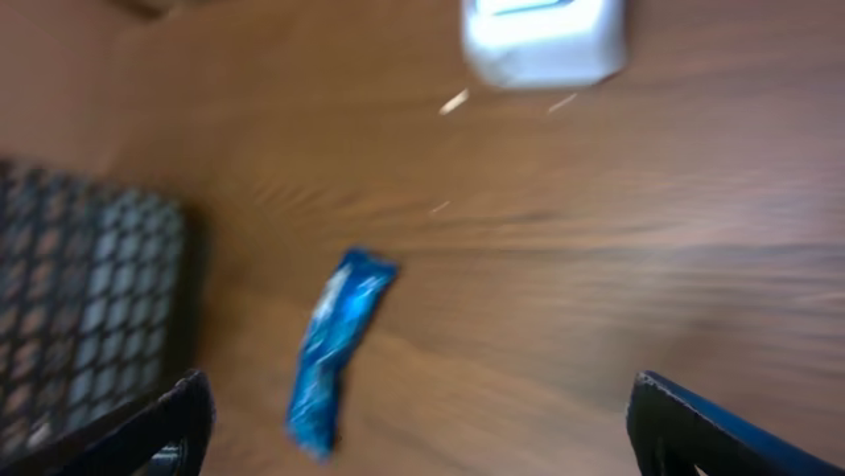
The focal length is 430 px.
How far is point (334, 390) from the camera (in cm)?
38.3
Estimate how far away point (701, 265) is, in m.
0.253
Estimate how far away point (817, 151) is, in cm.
23.0
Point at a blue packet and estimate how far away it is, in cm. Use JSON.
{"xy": [362, 277], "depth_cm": 36.4}
